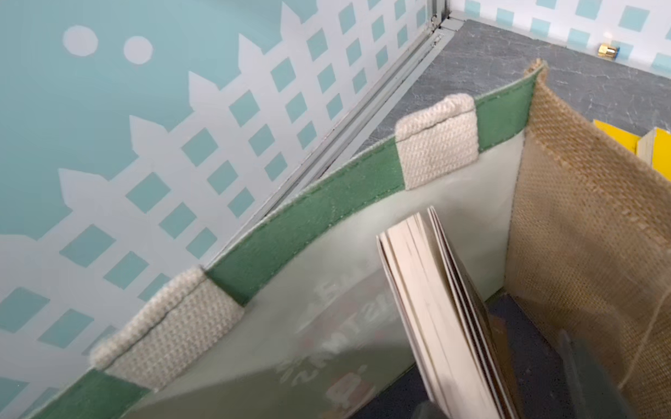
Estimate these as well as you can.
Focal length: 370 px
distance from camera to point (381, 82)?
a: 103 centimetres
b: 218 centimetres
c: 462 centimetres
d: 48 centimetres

d: 48 centimetres

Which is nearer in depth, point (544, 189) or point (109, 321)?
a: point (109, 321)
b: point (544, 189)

b: point (544, 189)

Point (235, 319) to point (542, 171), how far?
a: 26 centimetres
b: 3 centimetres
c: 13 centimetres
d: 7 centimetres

c: 13 centimetres

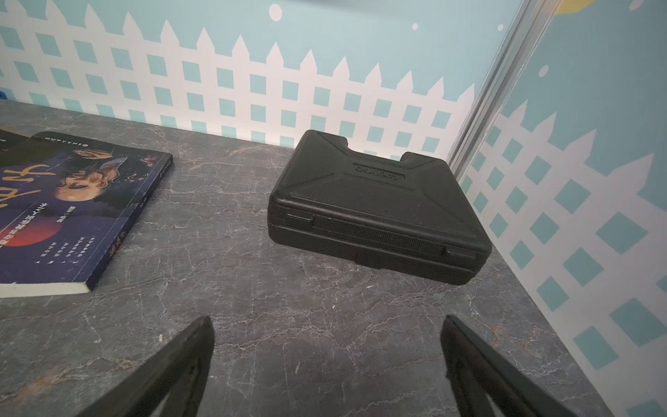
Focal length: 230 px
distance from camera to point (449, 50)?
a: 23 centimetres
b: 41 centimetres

b: 41 centimetres

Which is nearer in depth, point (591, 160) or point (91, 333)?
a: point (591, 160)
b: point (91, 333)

b: point (91, 333)

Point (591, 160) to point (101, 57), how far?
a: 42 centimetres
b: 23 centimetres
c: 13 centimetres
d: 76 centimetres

d: 76 centimetres

